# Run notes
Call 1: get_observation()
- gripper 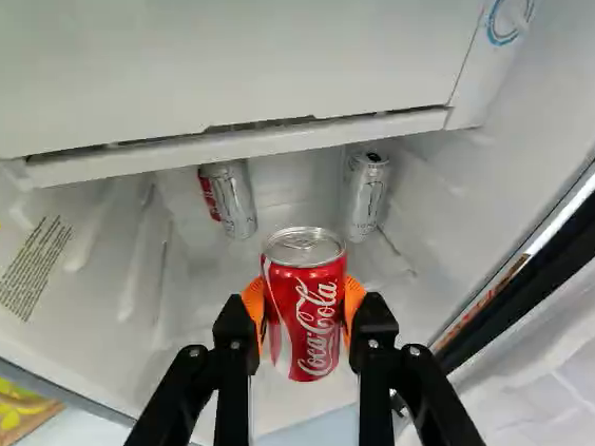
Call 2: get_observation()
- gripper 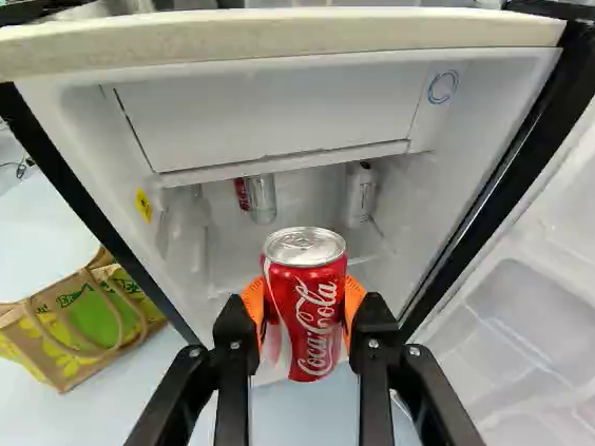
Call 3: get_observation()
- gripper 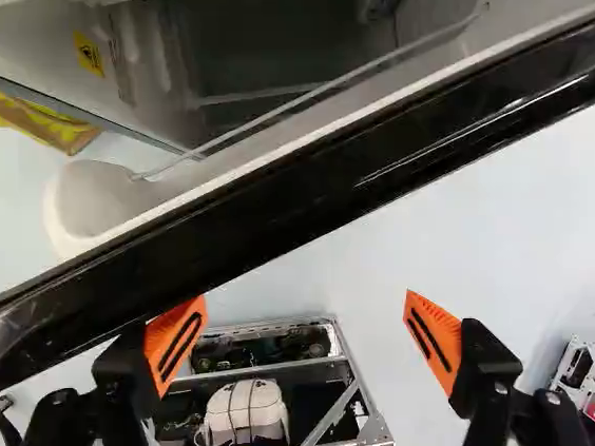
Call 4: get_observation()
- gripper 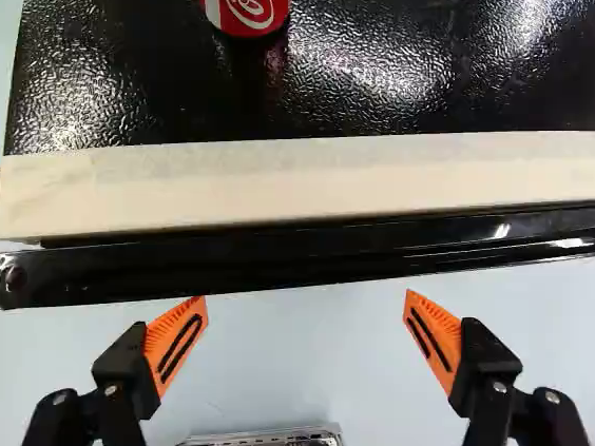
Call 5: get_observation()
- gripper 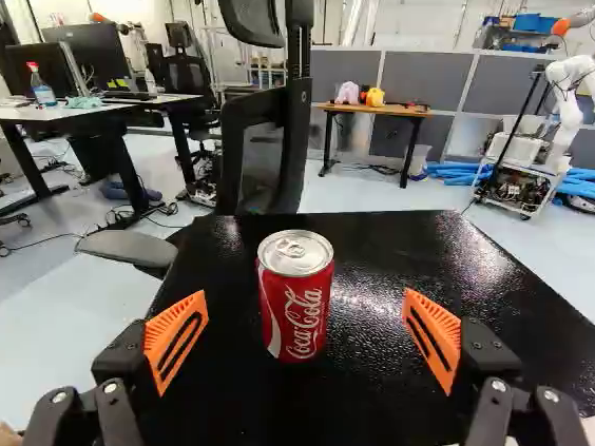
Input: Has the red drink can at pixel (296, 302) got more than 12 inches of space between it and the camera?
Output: no
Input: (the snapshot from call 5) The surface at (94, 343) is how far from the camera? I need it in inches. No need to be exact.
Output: 42 inches
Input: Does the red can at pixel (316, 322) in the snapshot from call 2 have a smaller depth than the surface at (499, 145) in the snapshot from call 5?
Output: yes
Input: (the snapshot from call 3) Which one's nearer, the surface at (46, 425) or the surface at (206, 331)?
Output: the surface at (46, 425)
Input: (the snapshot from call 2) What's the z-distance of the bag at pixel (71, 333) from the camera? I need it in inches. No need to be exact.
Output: 26 inches
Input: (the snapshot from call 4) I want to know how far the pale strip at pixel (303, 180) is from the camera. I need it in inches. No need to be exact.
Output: 7 inches
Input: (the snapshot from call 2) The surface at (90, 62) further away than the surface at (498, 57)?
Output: no
